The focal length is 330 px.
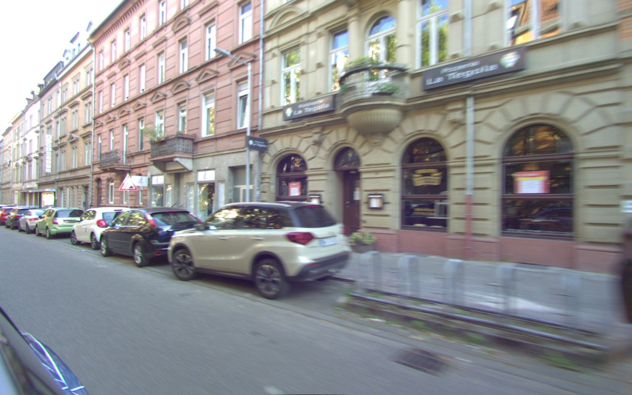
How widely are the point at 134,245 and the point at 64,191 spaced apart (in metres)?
31.9

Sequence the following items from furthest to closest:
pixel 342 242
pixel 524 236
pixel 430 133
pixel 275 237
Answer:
1. pixel 430 133
2. pixel 524 236
3. pixel 342 242
4. pixel 275 237

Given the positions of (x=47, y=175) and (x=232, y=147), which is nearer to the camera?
(x=232, y=147)

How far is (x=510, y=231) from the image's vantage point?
8.07 metres

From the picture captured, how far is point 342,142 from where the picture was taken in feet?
36.0

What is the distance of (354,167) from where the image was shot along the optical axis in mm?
11077

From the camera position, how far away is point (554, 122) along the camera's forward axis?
7466 mm

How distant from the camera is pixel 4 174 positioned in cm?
6197

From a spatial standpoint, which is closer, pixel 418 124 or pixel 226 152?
pixel 418 124

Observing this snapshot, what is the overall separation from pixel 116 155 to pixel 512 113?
2562 centimetres

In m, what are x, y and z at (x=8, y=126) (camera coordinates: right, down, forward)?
(-51.37, -11.61, 55.81)

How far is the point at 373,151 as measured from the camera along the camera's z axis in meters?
10.1

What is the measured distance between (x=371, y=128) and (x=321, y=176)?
8.67ft

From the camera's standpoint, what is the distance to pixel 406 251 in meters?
9.52

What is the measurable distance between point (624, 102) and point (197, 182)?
16.0 meters

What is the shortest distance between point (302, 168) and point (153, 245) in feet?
21.5

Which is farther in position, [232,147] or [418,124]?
[232,147]

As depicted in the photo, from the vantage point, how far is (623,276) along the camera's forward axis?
6274 mm

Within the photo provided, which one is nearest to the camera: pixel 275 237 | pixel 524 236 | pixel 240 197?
pixel 275 237

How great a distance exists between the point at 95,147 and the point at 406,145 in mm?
27782

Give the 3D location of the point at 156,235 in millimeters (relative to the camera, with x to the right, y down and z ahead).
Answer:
(-3885, 948, 8235)

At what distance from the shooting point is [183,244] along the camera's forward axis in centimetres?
675

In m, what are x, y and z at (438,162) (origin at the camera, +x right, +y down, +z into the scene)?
(4.26, -1.10, 11.00)
